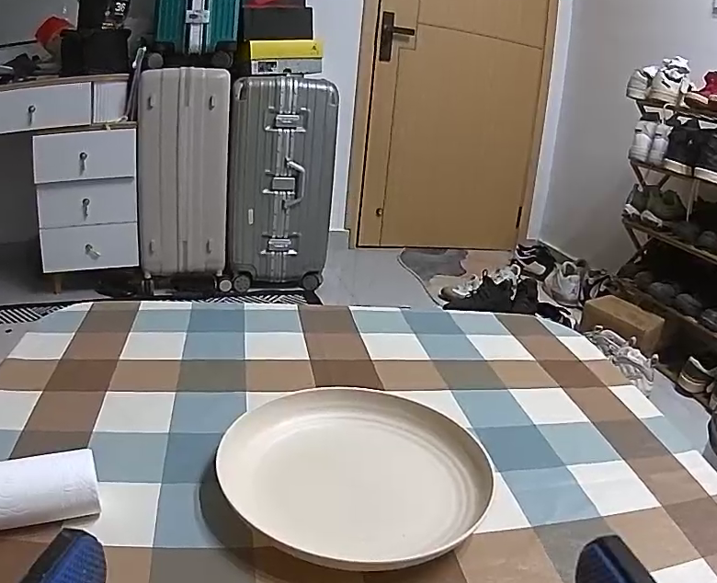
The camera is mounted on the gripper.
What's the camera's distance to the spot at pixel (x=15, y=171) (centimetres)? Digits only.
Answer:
229.7
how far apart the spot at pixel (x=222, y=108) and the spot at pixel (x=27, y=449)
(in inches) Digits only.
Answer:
67.7
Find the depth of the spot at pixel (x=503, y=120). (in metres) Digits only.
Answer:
3.218
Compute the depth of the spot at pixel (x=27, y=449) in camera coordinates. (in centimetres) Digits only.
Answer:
47.9
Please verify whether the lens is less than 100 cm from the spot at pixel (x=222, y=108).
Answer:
no
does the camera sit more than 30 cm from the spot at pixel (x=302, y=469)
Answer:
yes
